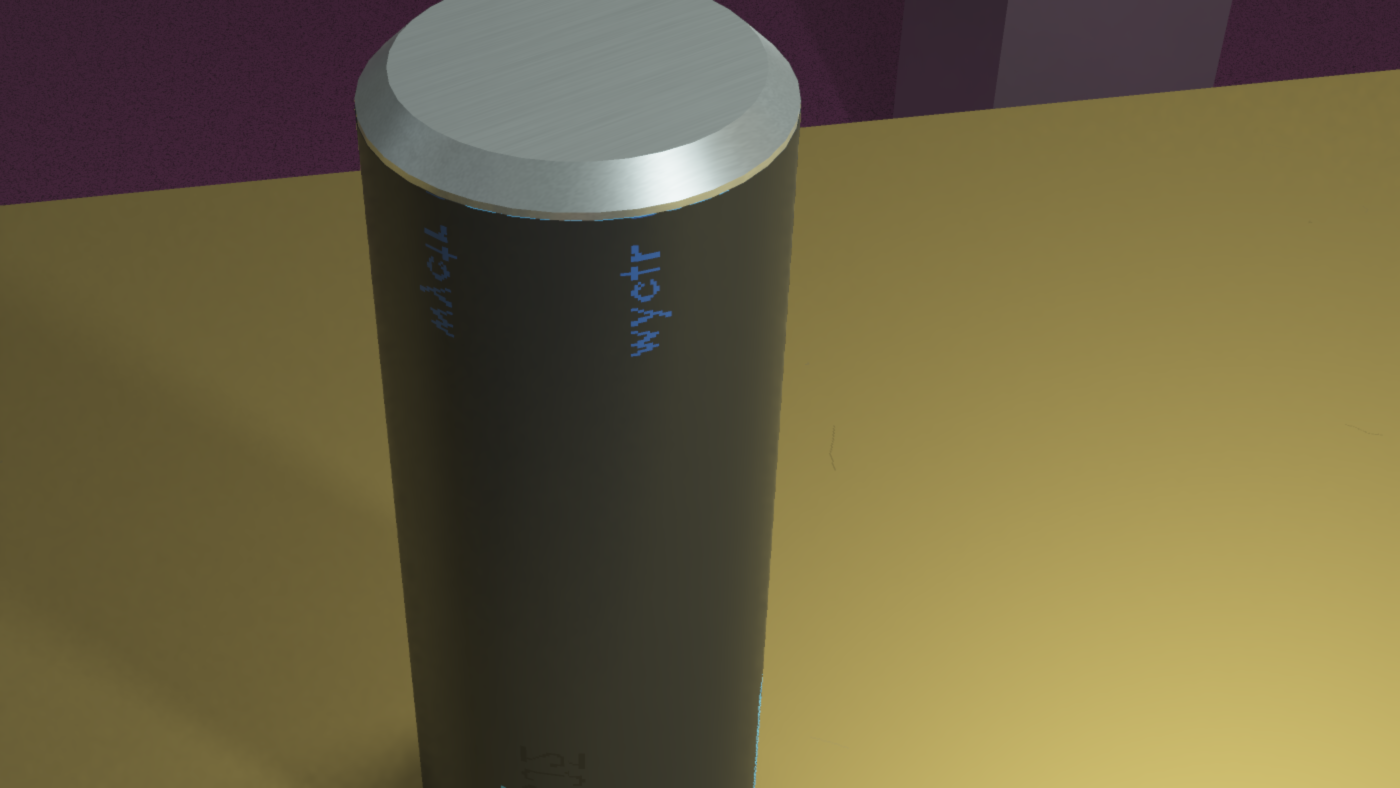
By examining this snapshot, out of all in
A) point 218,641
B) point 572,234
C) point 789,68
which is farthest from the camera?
point 218,641

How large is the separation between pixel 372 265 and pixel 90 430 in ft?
0.543

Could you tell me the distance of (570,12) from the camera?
0.236 m

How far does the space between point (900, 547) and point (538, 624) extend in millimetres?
123

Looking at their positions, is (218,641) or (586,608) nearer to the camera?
(586,608)

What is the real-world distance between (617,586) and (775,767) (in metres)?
0.083

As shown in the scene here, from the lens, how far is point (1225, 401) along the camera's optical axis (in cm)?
39.4

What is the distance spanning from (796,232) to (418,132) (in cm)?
23.0

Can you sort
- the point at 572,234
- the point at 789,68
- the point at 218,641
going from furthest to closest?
1. the point at 218,641
2. the point at 789,68
3. the point at 572,234

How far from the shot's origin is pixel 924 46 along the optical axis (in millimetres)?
1850

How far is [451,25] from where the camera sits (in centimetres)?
23.2

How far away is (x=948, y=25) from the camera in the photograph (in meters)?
1.776

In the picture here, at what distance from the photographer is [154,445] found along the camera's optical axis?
0.375 metres

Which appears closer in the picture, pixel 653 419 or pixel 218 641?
pixel 653 419

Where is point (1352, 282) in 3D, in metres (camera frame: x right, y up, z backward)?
(0.146, 0.025, -0.428)

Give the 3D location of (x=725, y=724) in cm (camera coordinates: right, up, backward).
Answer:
(0.4, -4.7, -27.5)

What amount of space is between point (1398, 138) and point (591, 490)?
31.6 cm

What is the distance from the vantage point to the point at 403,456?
0.810ft

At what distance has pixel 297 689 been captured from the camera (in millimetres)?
327

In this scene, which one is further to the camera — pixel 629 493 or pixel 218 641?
pixel 218 641

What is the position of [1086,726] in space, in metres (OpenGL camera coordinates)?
(0.065, -0.056, -0.325)

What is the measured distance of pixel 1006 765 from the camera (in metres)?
0.318

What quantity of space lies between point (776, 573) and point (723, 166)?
15.0 centimetres
